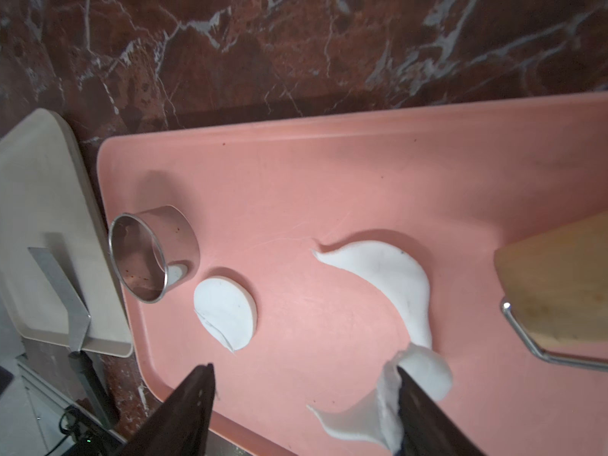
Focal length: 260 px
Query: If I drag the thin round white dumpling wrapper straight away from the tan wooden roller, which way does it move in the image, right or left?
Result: left
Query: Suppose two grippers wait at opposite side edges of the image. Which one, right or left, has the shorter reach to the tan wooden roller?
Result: right
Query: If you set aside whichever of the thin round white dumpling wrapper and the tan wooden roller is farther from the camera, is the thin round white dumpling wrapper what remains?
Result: no
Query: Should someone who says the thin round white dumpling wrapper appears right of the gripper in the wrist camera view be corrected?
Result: yes
